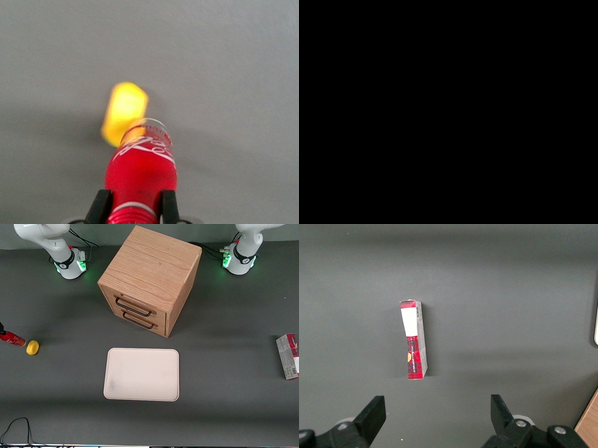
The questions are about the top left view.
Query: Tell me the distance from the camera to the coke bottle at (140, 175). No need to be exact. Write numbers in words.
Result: Fifteen centimetres.
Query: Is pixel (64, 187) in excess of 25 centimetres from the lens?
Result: Yep.
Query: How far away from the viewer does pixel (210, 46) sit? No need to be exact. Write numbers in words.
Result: Thirty-four centimetres.
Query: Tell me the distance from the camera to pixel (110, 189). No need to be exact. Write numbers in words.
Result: Fifteen centimetres.
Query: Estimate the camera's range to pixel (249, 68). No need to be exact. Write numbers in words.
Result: Thirty-four centimetres.
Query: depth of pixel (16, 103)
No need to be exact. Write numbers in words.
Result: Thirty-six centimetres.
